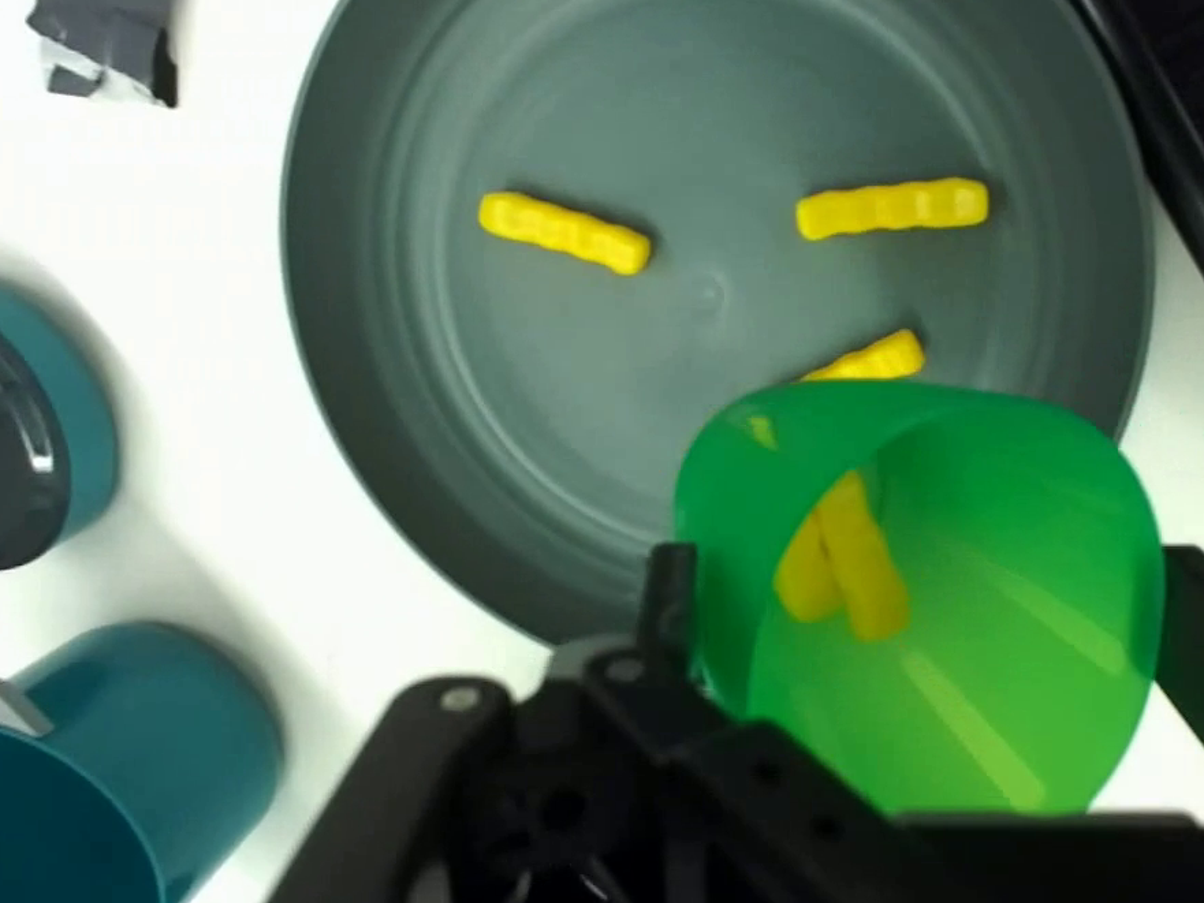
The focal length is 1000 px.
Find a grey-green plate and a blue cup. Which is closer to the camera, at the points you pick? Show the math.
Grey-green plate: at (666, 94), depth ~ 29.8 cm
Blue cup: at (101, 743), depth ~ 34.6 cm
Compare the depths: 29.8 < 34.6
Answer: grey-green plate
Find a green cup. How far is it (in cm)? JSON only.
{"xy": [970, 713], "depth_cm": 17.9}
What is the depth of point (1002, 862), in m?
0.090
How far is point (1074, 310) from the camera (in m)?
0.282
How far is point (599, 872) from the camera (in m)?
0.117
